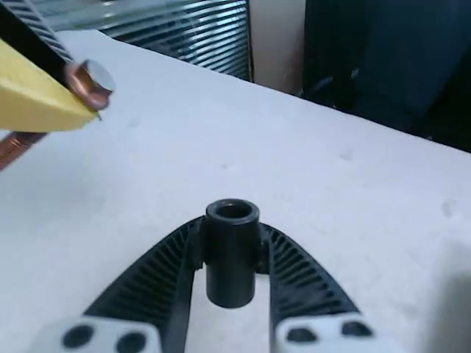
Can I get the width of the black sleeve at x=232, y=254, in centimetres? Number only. 2.1
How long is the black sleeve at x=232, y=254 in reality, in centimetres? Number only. 4.2
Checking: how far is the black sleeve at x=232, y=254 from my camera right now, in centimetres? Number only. 11.6
